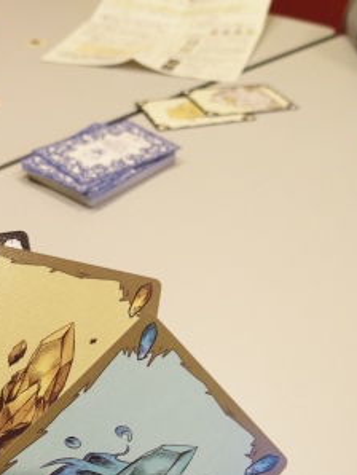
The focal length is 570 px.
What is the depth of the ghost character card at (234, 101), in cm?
52.2
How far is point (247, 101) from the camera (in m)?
0.522
